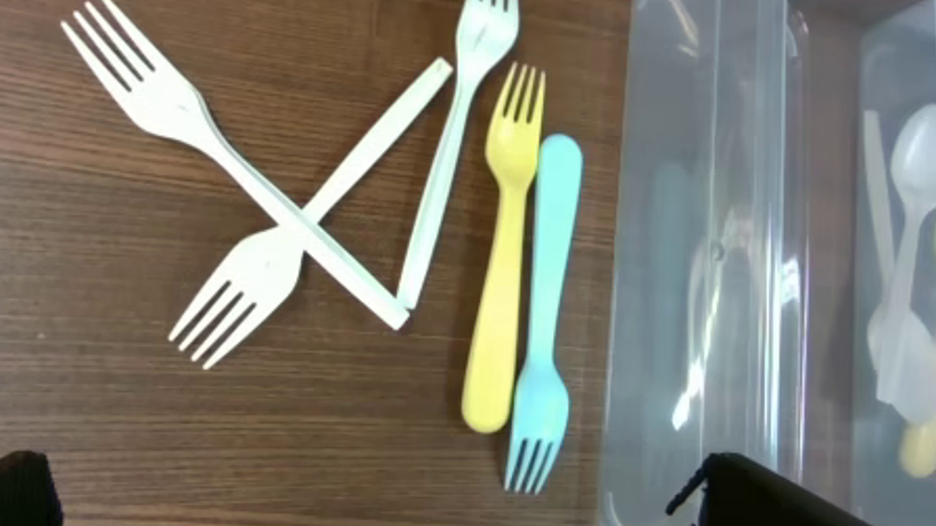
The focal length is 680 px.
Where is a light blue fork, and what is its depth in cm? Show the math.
Position in the image: (540, 418)
Edge pixels: (532, 491), (569, 138)
Size in pixels = sqrt((569 - 532)**2 + (491 - 138)**2) = 355 px
Physical size ~ 15.6 cm
Distance from the camera = focal length * physical size / size in pixels = 680 * 15.6 / 355 = 29.9 cm
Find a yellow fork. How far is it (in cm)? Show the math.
Position in the image: (517, 120)
Edge pixels: (482, 430), (521, 67)
Size in pixels = sqrt((521 - 482)**2 + (430 - 67)**2) = 365 px
Physical size ~ 16.4 cm
Distance from the camera = focal length * physical size / size in pixels = 680 * 16.4 / 365 = 30.6 cm
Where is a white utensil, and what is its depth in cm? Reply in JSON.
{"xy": [151, 88], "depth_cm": 26.2}
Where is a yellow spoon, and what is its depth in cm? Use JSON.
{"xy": [920, 443], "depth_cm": 33.9}
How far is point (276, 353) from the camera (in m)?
0.265
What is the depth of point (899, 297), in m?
0.350
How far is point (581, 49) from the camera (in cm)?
32.8
